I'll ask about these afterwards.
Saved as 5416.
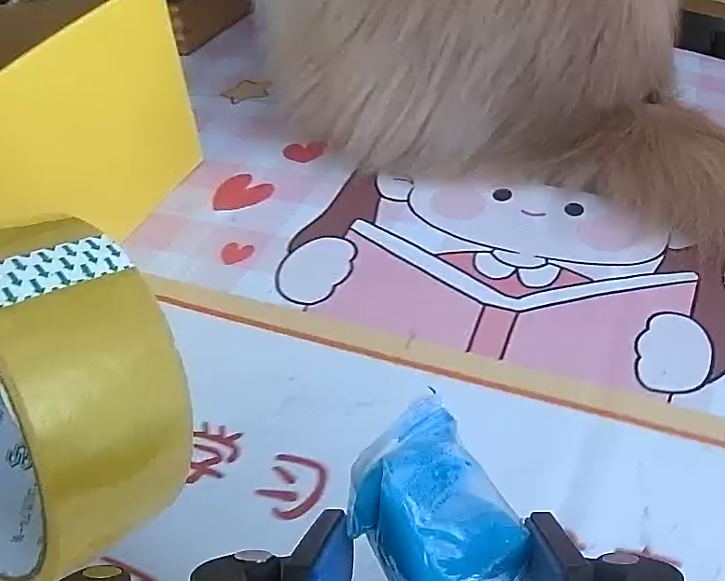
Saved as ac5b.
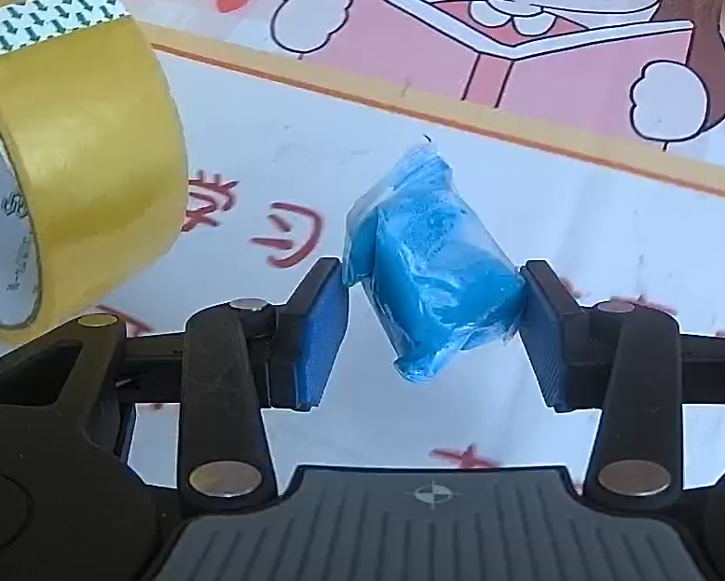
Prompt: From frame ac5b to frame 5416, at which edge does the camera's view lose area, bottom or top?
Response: bottom

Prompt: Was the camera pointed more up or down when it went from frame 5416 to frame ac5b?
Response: down

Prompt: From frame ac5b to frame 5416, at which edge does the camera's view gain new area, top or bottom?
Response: top

